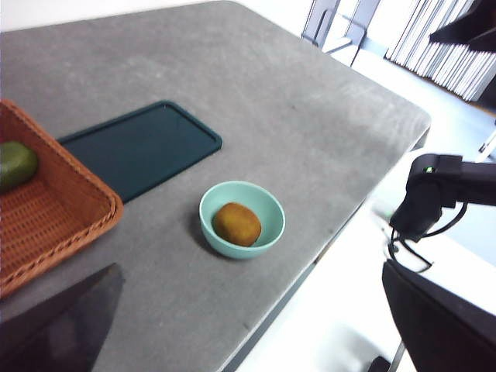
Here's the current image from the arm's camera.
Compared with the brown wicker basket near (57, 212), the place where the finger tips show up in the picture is lower.
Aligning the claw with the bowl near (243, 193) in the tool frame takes 0.016 m to the left and 0.124 m down.
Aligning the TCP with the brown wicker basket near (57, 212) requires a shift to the left.
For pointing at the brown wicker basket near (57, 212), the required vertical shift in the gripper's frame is down.
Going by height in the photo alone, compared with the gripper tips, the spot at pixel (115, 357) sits lower.
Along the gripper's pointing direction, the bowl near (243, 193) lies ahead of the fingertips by 0.389 m.
